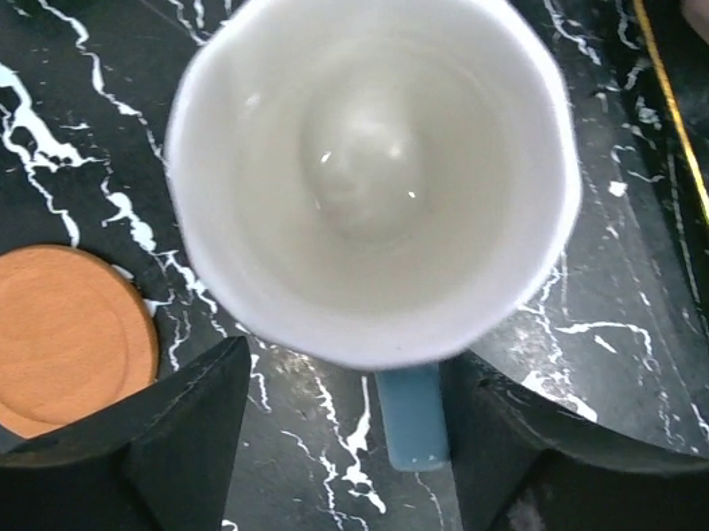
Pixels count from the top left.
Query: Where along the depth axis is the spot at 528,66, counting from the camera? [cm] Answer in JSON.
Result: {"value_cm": 10.0}
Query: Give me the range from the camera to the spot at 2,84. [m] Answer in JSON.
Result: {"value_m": 0.218}
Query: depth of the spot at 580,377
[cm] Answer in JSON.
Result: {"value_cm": 22.3}
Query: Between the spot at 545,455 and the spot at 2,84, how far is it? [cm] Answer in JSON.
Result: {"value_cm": 24.9}
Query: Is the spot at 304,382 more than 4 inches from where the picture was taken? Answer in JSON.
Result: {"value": true}
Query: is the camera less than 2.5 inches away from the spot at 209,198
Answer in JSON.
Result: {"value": false}
